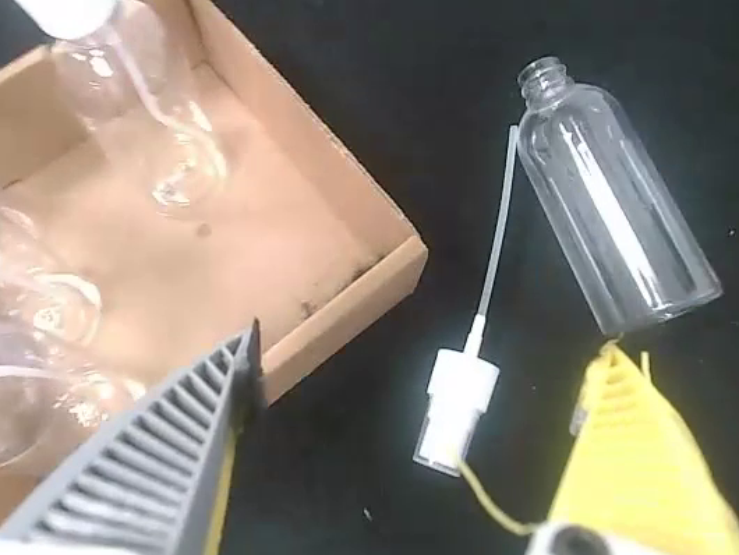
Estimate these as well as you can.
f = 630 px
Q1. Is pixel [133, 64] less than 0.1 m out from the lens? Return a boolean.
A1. False

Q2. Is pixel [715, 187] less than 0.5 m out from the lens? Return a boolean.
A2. True

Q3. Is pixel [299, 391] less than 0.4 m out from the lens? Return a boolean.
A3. True

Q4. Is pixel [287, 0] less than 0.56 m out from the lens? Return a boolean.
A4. True

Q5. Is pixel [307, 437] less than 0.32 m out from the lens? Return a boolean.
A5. True

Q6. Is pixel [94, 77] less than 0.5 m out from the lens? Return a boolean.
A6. True

